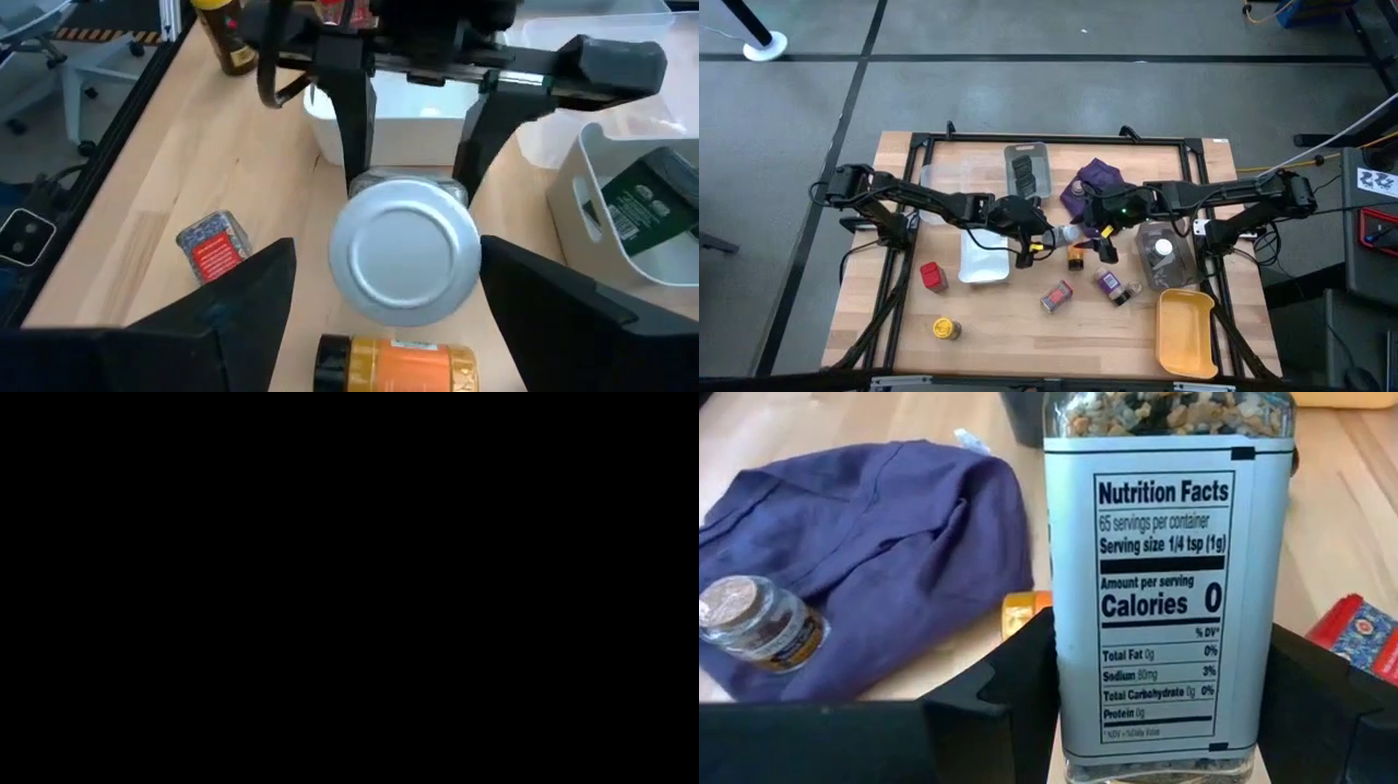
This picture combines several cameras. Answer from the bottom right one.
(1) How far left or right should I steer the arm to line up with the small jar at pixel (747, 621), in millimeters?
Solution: Approximately 197 mm to the left.
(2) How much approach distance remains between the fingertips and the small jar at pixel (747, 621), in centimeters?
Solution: Estimated 9.4 cm.
